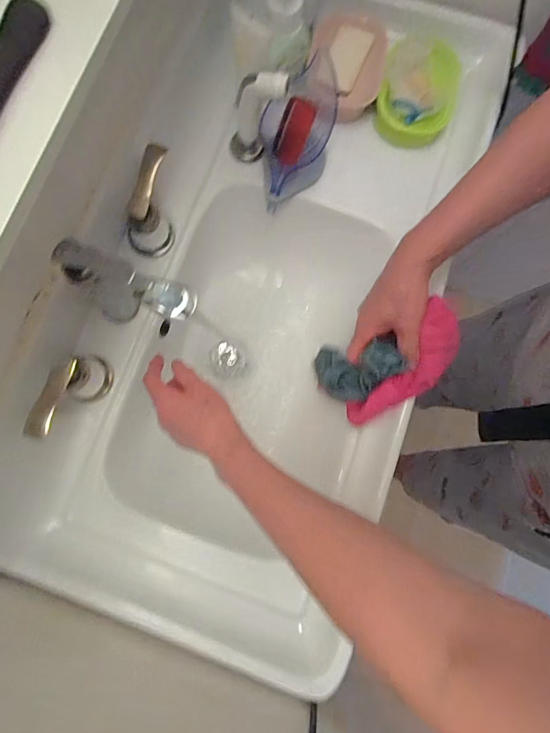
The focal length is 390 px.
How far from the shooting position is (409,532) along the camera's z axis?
2.925 ft

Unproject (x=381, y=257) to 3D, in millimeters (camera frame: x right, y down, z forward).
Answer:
(156, -169, 604)

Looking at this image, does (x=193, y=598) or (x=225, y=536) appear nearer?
(x=193, y=598)

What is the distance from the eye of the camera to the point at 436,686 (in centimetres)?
21.2

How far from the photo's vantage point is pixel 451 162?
0.553 metres

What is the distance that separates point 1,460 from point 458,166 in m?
0.695

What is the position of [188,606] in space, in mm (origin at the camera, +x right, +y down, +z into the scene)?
(-106, 278, 456)

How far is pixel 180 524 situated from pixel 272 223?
1.482ft

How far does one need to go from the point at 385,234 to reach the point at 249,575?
0.506 metres

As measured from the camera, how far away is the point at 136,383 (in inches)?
20.66

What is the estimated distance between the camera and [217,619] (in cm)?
45.5

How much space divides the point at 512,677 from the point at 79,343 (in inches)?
19.36

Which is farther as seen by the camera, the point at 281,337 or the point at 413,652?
the point at 281,337

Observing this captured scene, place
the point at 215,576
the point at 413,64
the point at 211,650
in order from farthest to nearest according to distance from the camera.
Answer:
the point at 413,64 > the point at 215,576 > the point at 211,650

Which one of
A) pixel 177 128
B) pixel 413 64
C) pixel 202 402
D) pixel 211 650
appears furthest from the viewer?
pixel 177 128

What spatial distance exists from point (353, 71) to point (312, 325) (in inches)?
15.75

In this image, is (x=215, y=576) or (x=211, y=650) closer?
(x=211, y=650)

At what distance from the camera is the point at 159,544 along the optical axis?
48.3cm

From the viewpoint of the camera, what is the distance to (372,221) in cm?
58.3

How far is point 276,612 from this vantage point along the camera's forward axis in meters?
0.475

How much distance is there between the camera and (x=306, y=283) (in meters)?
0.636

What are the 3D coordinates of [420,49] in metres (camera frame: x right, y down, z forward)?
(0.197, -0.443, 0.545)

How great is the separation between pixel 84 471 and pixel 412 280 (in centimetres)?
44.9
